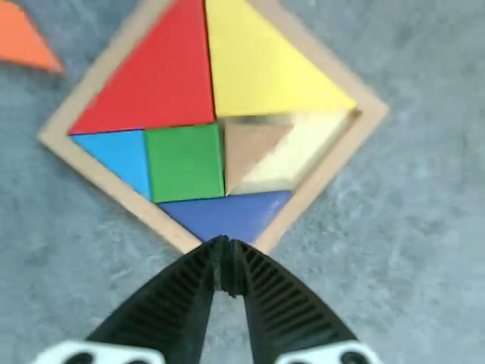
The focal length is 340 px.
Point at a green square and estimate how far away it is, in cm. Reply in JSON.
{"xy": [184, 155], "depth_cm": 16.1}
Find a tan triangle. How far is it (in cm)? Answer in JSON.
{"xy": [248, 142], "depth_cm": 16.4}
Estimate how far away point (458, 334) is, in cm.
19.2
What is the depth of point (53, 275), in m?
0.172
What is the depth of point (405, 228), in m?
0.183
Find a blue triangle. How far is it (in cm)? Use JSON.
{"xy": [120, 151], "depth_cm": 16.0}
